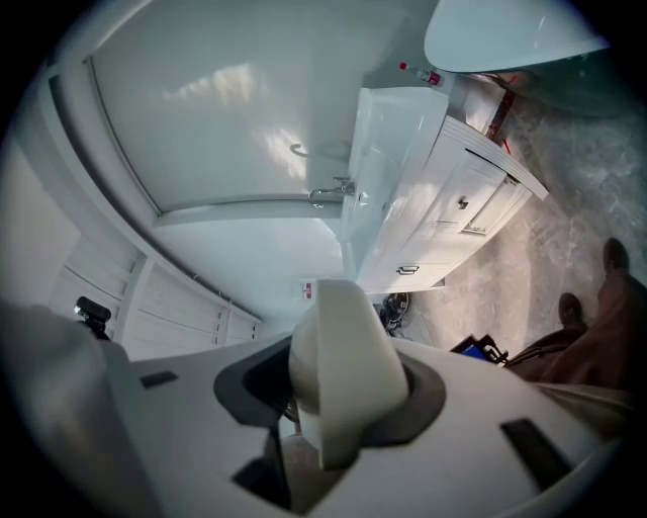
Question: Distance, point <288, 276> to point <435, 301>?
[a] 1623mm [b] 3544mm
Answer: [a] 1623mm

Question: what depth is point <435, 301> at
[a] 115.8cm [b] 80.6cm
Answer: [a] 115.8cm

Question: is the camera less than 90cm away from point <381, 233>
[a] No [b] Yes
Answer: [b] Yes

